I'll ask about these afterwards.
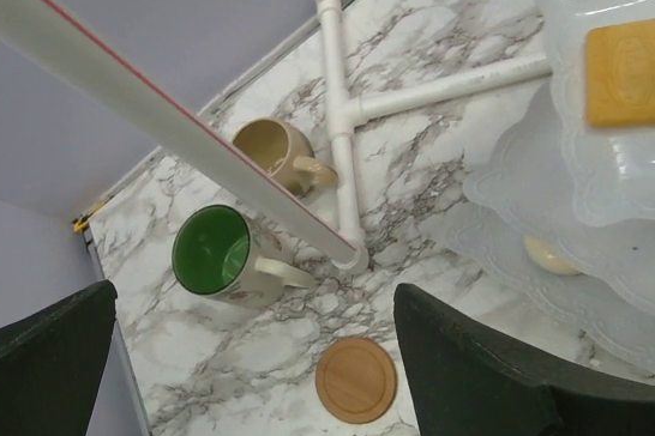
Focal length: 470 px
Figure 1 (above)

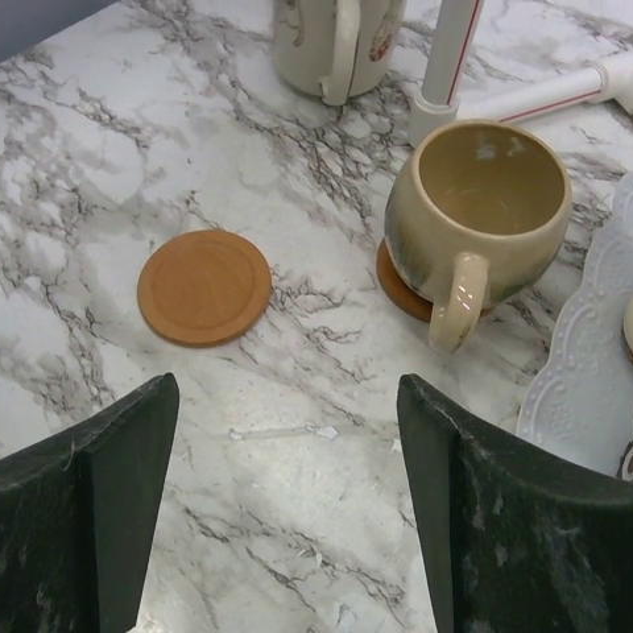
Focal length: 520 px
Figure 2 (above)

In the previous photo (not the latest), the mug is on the left.
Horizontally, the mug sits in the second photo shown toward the right.
